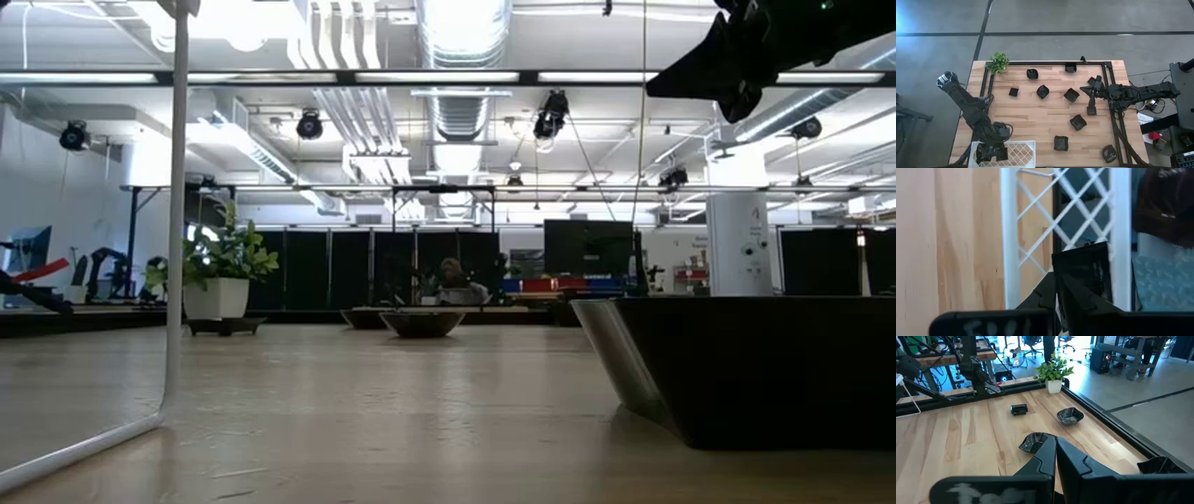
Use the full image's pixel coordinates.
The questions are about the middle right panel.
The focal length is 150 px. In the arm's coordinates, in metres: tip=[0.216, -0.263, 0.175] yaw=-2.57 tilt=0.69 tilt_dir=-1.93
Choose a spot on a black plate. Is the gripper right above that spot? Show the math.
Black plate: pixel (1082, 263)
Spot straight below the gripper: (997, 269)
Gap right in the picture ≈ 0.019 m
Gap up in the picture ≈ 0.011 m
Picture right, in the arm's axes = (cos(yaw), sin(yaw)) = (cos(-2.57), sin(-2.57)) = (-0.841, -0.541)
Picture up, in the arm's axes = (-sin(yaw), cos(yaw)) = (0.541, -0.841)
Move = gap right * picture right + gap up * picture up = 0.019 * (-0.841, -0.541) + 0.011 * (0.541, -0.841) = (-0.010, -0.020) m
Target = tip + move = (0.216, -0.263) + (-0.010, -0.020) = (0.206, -0.283) m
Length of the move = sqrt((-0.010)^2 + (-0.020)^2) = 0.022 m
Lined up (within 0.02 m)? 0.022 >= 0.02, so no
